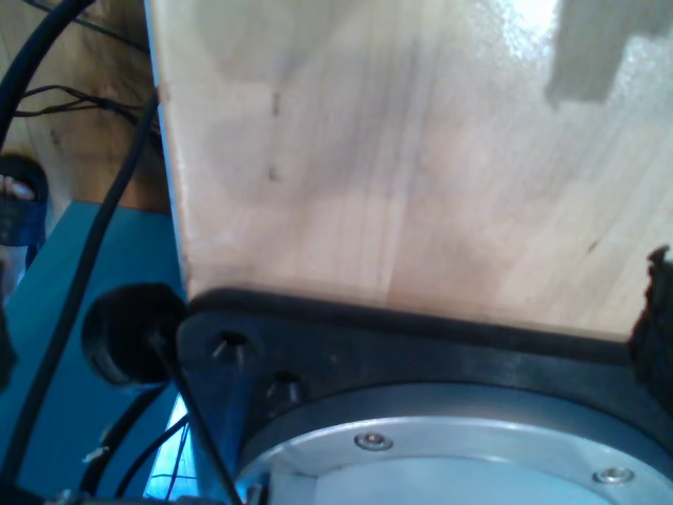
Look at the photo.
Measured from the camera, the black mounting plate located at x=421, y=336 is 12.9cm away.
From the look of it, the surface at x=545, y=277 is 12.0cm from the camera.
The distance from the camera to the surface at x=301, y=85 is 9.8cm.
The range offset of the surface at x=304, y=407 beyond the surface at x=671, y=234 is 3.6cm.
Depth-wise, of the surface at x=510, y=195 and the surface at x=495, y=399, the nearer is the surface at x=510, y=195.
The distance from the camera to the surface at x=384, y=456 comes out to 14.4cm.
